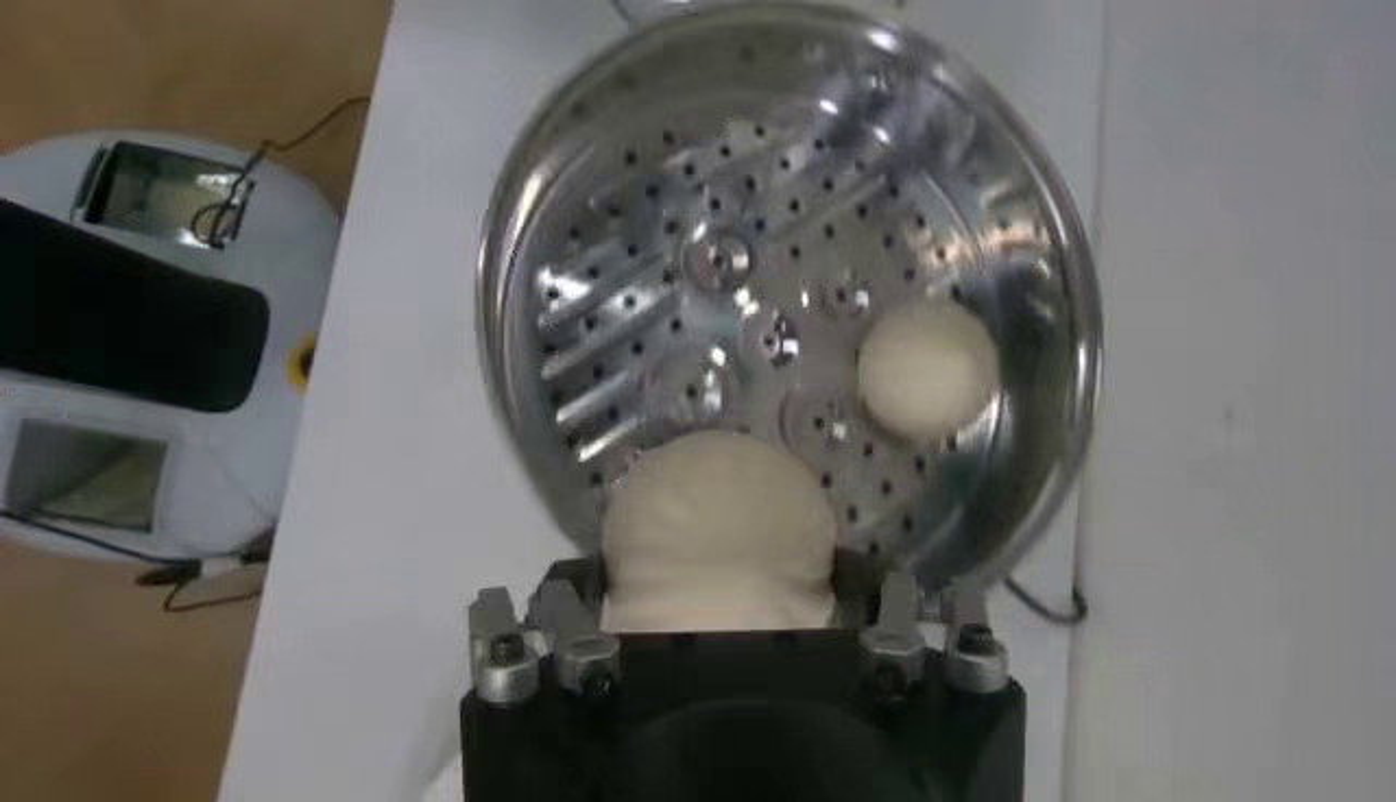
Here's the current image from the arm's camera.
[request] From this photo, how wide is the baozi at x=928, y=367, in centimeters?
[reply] 7.3 cm
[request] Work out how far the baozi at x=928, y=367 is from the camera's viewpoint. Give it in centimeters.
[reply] 37.1 cm
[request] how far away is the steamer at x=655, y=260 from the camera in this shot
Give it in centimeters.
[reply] 39.1 cm
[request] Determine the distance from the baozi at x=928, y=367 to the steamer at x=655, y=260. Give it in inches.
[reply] 6.1 in
